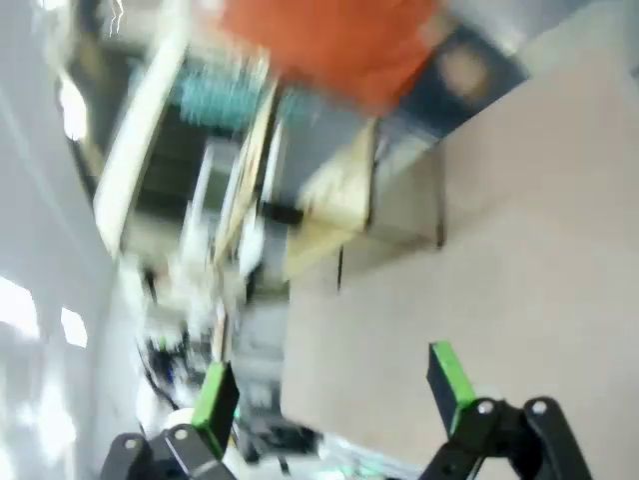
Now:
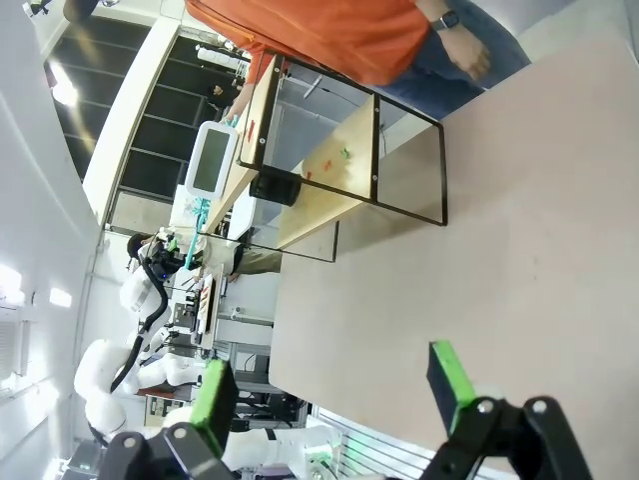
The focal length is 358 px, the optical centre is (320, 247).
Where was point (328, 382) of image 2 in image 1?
[336, 407]
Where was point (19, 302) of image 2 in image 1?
[34, 336]
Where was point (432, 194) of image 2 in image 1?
[429, 218]
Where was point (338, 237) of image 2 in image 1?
[343, 265]
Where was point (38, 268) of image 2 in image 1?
[51, 300]
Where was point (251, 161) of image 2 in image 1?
[249, 195]
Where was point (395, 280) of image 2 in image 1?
[396, 304]
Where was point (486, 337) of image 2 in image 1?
[482, 355]
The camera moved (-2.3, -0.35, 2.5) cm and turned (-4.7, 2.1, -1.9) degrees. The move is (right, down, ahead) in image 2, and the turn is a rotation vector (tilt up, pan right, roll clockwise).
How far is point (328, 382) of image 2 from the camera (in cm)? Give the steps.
Same point in image 1: (336, 407)
Lens distortion: too large to triangulate
Depth by eye ≈ 82.1 cm
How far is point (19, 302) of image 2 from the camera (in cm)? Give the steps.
Same point in image 1: (34, 336)
Lens distortion: too large to triangulate
Depth by eye ≈ 237.6 cm
